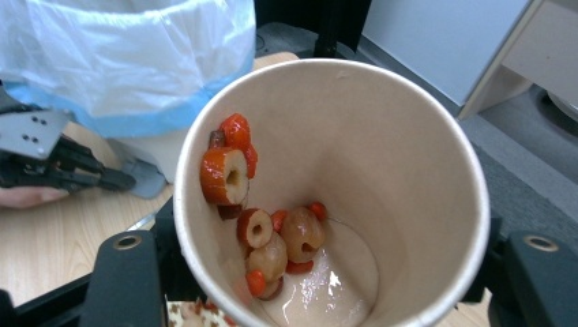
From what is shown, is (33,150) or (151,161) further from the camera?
(151,161)

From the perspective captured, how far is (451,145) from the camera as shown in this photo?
0.079 metres

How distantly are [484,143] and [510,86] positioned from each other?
1.267ft

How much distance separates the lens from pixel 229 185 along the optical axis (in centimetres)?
8.5

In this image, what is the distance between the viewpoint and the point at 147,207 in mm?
395

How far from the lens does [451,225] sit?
78mm

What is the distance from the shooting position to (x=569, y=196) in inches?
48.07

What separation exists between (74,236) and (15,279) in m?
0.066

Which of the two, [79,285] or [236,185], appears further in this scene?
[236,185]

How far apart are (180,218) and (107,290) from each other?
0.062 feet

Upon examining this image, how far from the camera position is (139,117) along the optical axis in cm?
28.4

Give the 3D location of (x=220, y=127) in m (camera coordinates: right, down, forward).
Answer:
(-0.020, -0.011, 0.087)

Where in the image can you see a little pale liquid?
(334,282)

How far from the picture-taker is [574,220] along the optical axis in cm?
114.8

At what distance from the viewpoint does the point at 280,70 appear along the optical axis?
93mm

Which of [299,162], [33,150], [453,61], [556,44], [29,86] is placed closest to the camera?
[299,162]

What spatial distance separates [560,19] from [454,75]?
0.428 meters

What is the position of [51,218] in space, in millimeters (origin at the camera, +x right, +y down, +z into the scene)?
(-304, 71, 377)
